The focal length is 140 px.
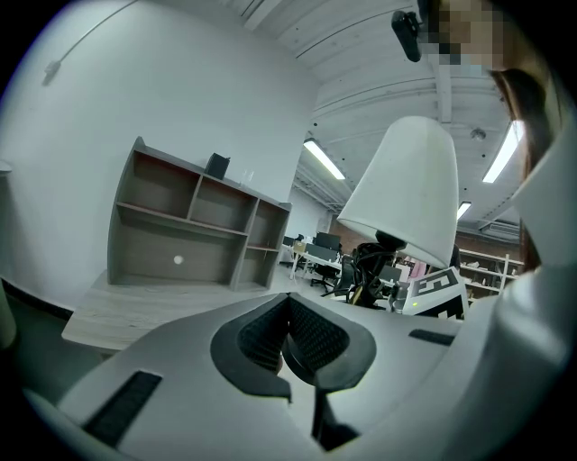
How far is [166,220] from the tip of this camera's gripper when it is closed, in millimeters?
706

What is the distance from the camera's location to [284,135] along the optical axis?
92.9 centimetres

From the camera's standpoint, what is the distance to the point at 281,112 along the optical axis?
0.871 metres

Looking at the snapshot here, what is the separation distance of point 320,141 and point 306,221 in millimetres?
3212

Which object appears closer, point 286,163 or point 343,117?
point 286,163

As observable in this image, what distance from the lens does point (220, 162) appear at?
567 mm

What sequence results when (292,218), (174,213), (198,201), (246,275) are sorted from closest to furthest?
(174,213) → (198,201) → (246,275) → (292,218)

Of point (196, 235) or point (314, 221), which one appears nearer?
point (196, 235)

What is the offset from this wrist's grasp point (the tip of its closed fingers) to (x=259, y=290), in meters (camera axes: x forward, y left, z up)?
(0.707, 0.187, -0.336)

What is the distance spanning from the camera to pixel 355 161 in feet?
8.645

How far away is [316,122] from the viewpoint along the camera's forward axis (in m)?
1.901

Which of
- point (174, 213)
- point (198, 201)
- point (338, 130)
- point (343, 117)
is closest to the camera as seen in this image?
point (174, 213)

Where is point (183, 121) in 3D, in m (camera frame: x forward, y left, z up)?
(0.481, 0.530, 0.557)

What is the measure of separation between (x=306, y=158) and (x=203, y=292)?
3.259 m

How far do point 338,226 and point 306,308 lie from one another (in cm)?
629.1

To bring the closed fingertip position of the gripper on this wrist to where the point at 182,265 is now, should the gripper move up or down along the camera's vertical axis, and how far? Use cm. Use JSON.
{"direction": "down", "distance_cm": 13.6}

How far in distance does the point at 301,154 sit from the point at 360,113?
5.238 ft

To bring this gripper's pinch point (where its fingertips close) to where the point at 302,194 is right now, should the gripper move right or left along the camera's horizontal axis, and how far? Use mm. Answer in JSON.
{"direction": "right", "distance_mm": 566}

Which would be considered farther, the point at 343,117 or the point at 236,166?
the point at 343,117

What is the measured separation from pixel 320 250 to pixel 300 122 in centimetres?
256.3

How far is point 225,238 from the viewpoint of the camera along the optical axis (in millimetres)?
752

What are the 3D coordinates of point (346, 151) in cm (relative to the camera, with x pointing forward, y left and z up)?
(242.2, -120.9, 159.3)

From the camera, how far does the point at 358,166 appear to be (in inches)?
109.02

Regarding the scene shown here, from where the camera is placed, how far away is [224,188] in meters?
0.659

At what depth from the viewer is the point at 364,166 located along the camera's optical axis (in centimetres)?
268.1

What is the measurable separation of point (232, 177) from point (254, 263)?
1.901ft

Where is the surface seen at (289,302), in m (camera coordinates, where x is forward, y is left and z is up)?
(0.100, -0.002, -0.057)
